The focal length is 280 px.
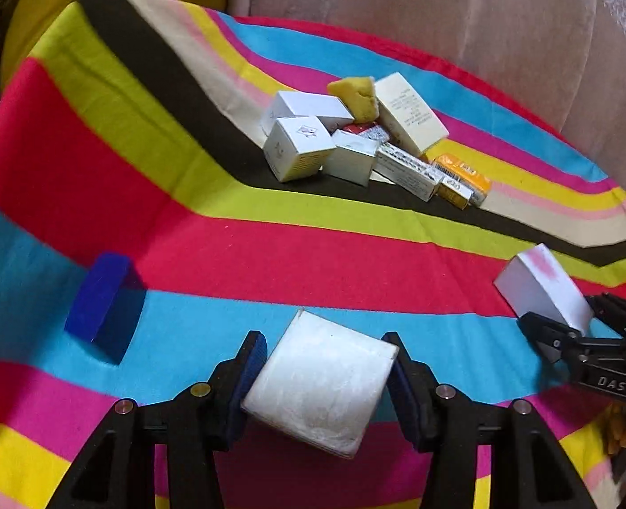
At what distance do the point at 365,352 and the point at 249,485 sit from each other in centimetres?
7.4

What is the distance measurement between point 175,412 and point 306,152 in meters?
0.186

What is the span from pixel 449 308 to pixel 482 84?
0.404m

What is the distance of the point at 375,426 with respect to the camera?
10.6 cm

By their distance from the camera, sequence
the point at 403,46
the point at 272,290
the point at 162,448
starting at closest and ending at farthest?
1. the point at 162,448
2. the point at 272,290
3. the point at 403,46

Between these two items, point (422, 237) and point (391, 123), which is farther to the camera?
point (391, 123)

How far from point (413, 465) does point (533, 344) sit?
138mm

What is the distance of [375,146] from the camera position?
0.769ft

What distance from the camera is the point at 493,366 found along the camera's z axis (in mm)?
135

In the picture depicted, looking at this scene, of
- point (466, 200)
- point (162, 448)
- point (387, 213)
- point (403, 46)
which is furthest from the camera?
point (403, 46)

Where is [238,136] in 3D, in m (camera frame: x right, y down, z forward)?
(-0.065, -0.102, 0.216)

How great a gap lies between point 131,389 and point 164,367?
21 millimetres

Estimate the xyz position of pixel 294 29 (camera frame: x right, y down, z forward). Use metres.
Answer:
(-0.030, -0.322, 0.294)

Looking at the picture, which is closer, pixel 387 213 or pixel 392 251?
pixel 392 251

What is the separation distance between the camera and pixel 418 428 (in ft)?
0.204

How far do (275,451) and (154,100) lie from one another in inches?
8.35

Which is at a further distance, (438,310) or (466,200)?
(466,200)

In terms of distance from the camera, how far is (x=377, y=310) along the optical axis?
15.3cm

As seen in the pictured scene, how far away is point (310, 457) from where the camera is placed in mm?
92

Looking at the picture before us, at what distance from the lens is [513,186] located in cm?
33.4

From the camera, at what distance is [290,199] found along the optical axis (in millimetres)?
211

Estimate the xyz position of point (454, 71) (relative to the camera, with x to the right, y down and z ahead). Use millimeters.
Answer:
(218, -291, 318)

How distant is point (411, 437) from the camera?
65mm
